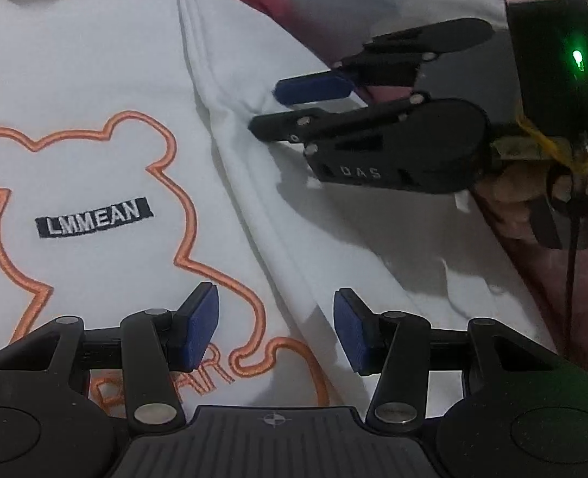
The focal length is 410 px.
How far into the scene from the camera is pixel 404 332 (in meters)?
0.096

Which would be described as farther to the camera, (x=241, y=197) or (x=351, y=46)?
(x=351, y=46)

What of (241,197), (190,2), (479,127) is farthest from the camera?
(190,2)

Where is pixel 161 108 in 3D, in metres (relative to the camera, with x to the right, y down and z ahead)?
(-0.068, -0.066, 0.194)

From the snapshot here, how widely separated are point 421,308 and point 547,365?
13.6 cm

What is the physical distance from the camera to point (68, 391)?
0.064 m

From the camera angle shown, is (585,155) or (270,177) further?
(270,177)

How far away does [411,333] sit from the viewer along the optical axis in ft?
0.314

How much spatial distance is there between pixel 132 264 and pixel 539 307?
301 millimetres

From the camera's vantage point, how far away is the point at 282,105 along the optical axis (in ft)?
0.800

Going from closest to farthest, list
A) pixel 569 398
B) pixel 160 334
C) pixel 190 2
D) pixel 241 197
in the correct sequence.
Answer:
pixel 569 398
pixel 160 334
pixel 241 197
pixel 190 2

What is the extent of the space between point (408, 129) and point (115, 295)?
13.4 centimetres

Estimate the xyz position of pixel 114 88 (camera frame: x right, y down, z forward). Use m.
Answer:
(-0.092, -0.075, 0.183)

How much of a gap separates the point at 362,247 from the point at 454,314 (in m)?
0.069

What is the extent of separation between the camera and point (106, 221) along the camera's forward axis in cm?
14.9

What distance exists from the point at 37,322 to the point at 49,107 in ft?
0.336

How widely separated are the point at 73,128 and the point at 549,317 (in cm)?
35.9

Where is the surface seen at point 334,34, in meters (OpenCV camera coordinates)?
(0.032, -0.155, 0.283)

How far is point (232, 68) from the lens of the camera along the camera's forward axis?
238 mm

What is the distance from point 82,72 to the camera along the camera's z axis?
0.177 metres

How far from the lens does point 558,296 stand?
0.279 metres

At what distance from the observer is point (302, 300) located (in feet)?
0.564

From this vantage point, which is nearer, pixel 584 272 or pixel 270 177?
pixel 270 177
